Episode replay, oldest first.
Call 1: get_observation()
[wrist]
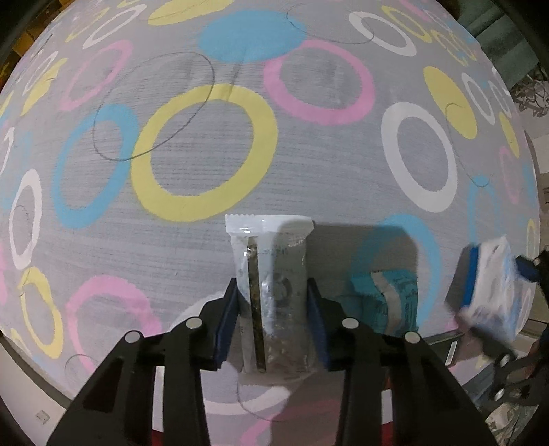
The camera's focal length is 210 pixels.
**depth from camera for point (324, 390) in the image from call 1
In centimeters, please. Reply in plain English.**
Close to 12.0 centimeters.

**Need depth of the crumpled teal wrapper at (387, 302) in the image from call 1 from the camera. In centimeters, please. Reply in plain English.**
Maybe 10.5 centimeters.

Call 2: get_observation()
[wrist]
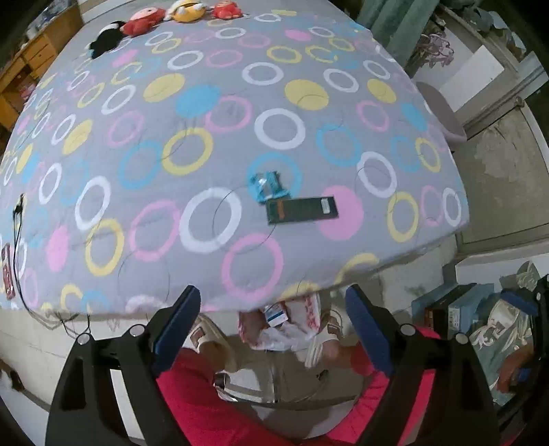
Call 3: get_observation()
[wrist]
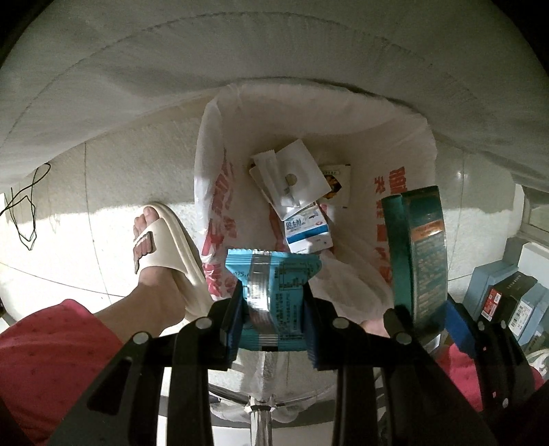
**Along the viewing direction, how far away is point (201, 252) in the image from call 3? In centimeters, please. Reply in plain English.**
Close to 16.6 centimeters.

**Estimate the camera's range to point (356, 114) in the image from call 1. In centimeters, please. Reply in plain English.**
Around 13.6 centimeters.

